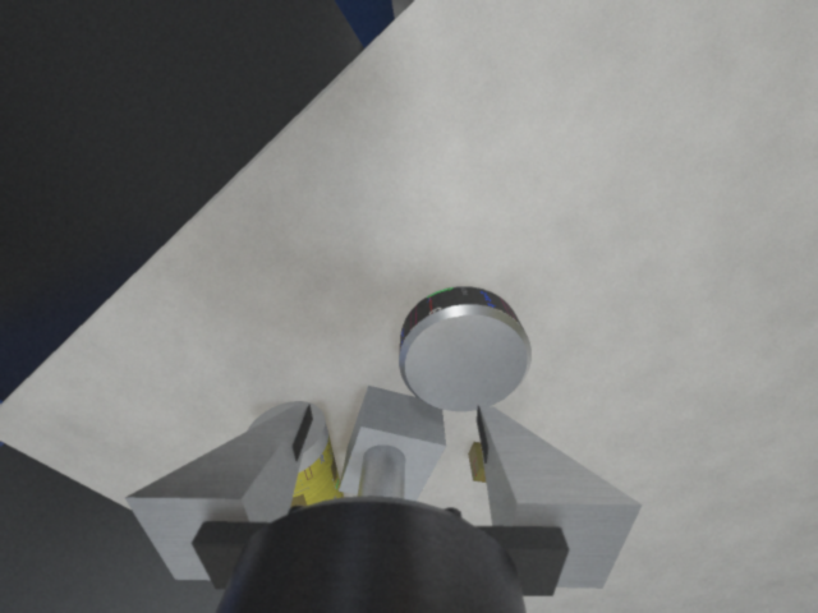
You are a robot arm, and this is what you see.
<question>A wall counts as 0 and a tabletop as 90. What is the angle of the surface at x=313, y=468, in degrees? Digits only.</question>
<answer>39</answer>
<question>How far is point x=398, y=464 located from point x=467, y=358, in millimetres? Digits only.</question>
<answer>89</answer>
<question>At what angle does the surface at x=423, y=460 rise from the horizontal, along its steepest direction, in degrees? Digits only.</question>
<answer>0</answer>
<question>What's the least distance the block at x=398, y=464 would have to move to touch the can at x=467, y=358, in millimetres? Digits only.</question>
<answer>22</answer>
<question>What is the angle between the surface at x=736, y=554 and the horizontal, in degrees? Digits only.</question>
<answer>0</answer>
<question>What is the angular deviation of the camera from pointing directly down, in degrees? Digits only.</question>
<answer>28</answer>
